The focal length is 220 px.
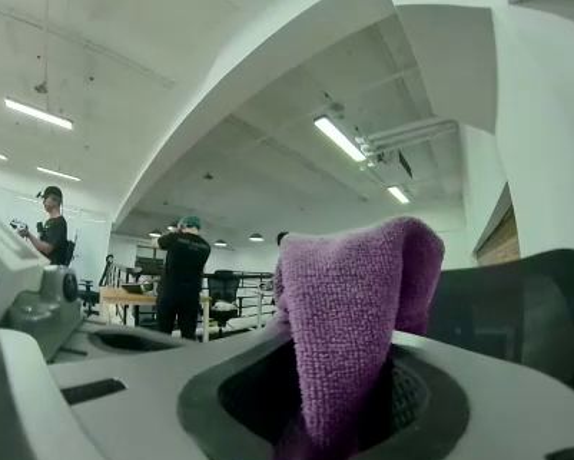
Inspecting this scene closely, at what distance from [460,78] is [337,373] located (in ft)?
2.004

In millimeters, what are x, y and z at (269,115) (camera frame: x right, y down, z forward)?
(-291, -1640, 2916)

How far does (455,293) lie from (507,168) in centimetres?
46.1

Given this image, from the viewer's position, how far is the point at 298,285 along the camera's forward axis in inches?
2.96

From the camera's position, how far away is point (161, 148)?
1.913 metres

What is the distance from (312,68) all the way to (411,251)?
265.2 cm

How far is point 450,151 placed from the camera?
2.699m

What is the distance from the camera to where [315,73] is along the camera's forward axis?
6.892 feet

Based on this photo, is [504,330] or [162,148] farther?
[162,148]

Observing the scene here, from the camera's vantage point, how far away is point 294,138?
3415 mm

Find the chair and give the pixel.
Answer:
(548, 321)

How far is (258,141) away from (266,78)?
8.173ft

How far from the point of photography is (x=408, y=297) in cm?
9.2

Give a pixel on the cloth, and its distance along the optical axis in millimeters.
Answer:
[342, 321], 67 millimeters

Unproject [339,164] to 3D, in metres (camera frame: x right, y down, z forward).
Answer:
(1.007, -1.295, 3.997)

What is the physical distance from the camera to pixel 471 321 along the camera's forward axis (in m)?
0.170

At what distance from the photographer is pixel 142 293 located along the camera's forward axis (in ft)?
7.693

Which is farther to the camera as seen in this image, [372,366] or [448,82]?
[448,82]
